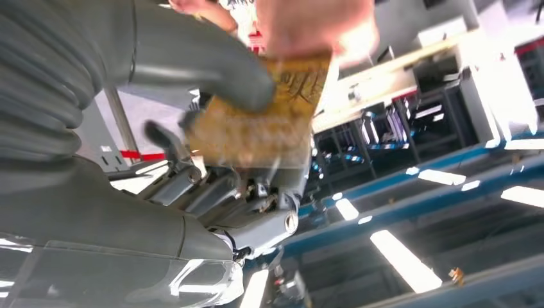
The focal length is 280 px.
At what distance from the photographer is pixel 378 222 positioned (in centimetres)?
373.2

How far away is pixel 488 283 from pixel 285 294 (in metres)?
1.333

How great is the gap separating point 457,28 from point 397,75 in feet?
1.902

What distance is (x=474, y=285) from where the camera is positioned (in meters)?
1.798

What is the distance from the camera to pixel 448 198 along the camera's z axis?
141.41 inches

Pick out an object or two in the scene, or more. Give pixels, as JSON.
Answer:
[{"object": "yellow patterned ID card", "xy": [256, 125]}]

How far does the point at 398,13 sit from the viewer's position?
2.527 metres

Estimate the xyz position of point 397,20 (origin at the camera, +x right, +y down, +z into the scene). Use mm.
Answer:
(1164, -1262, 2526)

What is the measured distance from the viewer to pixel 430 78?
8.494 feet

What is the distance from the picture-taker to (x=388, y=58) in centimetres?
236.3

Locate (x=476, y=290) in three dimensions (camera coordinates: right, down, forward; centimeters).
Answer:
(134.7, 87.6, 179.6)

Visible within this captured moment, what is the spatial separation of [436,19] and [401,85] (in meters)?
0.600

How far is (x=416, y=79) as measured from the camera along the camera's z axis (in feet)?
8.501

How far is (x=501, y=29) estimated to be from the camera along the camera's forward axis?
12.363 feet
